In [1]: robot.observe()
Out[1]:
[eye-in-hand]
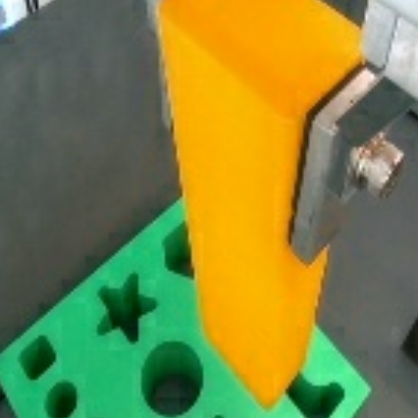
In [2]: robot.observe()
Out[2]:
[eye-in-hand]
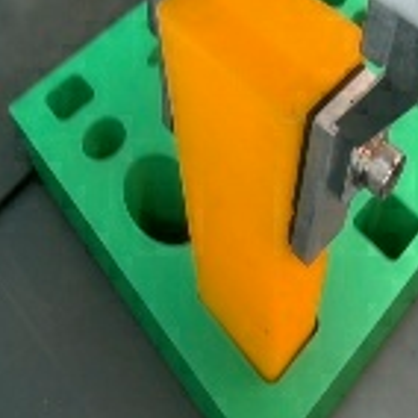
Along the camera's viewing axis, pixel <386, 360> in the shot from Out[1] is 442 millimeters out.
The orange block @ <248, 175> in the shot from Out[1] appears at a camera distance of 136 millimeters.
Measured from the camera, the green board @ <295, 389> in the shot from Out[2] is 198 millimeters away.
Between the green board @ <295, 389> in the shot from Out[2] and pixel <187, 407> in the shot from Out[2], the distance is 75 millimeters.
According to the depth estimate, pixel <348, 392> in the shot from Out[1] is 374 millimeters from the camera.
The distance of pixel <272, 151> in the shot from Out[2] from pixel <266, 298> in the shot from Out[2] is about 57 millimeters.
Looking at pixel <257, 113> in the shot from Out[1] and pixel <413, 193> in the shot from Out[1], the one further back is pixel <413, 193> in the shot from Out[1].
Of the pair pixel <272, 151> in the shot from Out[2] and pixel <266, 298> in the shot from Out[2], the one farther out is pixel <266, 298> in the shot from Out[2].
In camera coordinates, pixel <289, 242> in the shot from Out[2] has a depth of 142 millimeters.
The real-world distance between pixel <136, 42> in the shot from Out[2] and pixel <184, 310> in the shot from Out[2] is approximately 159 millimeters.
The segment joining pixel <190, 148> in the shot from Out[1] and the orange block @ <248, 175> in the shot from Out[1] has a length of 29 millimeters.
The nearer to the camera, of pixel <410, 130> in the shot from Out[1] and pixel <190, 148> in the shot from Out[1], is pixel <190, 148> in the shot from Out[1].
